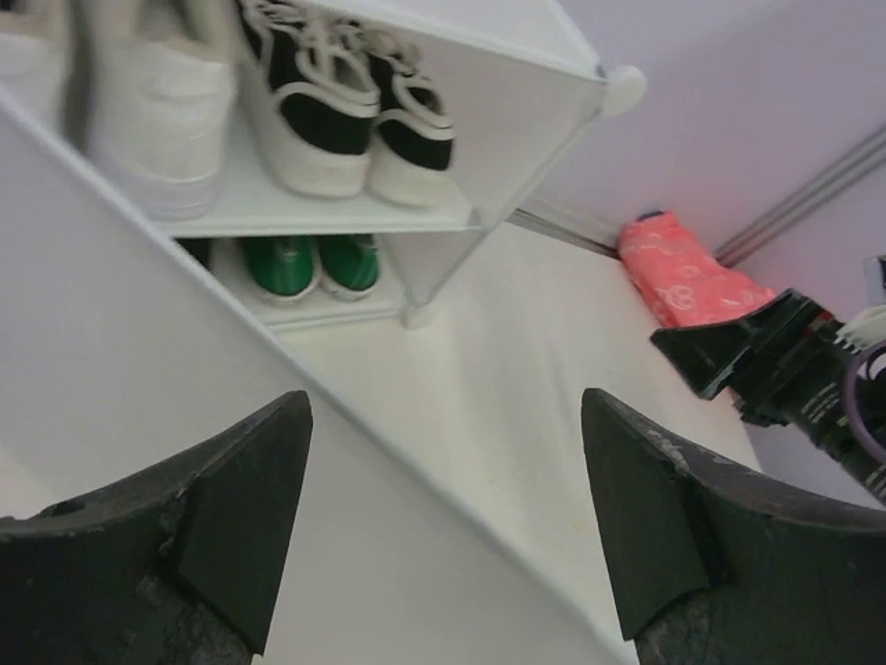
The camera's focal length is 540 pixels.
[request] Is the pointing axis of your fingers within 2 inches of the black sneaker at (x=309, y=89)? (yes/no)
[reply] No
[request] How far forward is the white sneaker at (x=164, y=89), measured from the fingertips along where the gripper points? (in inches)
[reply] That'd be 7.2 inches.
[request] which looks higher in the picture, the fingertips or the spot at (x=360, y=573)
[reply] The fingertips are higher in the picture.
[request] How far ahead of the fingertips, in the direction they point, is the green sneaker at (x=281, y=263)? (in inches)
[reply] Looks like 10.6 inches.
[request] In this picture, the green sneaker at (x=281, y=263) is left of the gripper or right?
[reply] Left for the green sneaker at (x=281, y=263).
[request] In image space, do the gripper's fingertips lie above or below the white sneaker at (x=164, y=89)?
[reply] The gripper's fingertips appear below the white sneaker at (x=164, y=89) in the image.
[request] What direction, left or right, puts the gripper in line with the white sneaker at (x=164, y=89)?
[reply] Looks like left.
